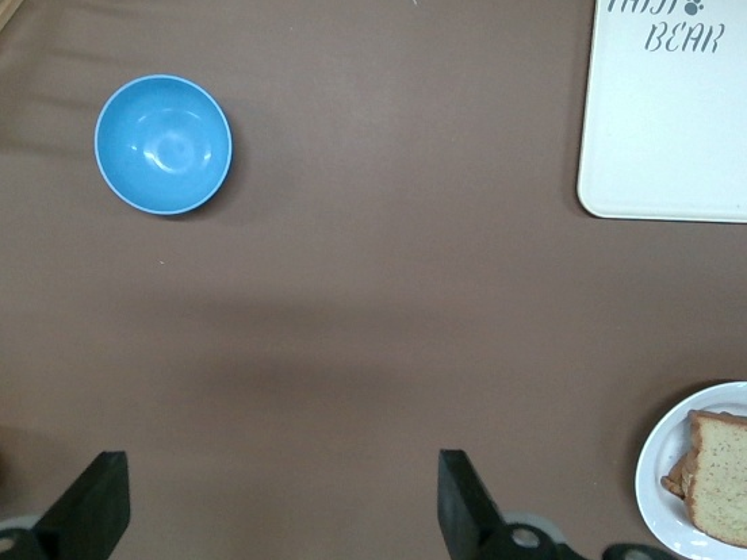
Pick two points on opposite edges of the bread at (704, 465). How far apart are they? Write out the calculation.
True size ≈ 13.4 cm
Edges: (704, 411), (704, 532)
Apparent size = 532 - 411 = 121 px
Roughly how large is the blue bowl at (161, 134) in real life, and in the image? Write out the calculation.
True size ≈ 13.7 cm
Edges: (163, 75), (163, 214)
Apparent size = 214 - 75 = 139 px
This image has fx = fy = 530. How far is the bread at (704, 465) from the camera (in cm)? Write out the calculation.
Distance = focal length * true size / apparent size = 530 * 13.4 / 121 = 58.7 cm
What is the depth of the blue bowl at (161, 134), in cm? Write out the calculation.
Distance = focal length * true size / apparent size = 530 * 13.7 / 139 = 52.2 cm
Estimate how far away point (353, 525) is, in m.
0.622
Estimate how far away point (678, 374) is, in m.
0.601
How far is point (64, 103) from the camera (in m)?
0.552
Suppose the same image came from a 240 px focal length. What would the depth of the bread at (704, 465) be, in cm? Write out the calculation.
Distance = focal length * true size / apparent size = 240 * 13.4 / 121 = 26.6 cm
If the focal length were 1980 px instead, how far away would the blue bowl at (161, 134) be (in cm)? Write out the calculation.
Distance = focal length * true size / apparent size = 1980 * 13.7 / 139 = 195.2 cm
